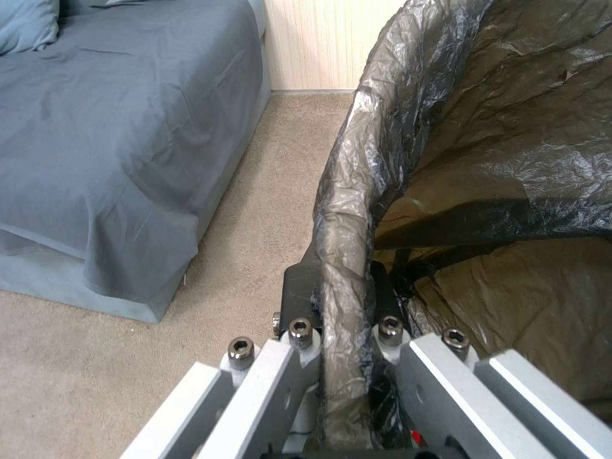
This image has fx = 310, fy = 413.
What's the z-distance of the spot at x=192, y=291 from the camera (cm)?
72.0 cm.
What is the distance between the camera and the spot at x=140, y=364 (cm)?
63.5 cm.
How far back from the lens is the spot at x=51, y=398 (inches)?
24.3 in.
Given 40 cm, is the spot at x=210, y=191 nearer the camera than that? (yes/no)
No.
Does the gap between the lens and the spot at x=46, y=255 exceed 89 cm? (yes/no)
No.
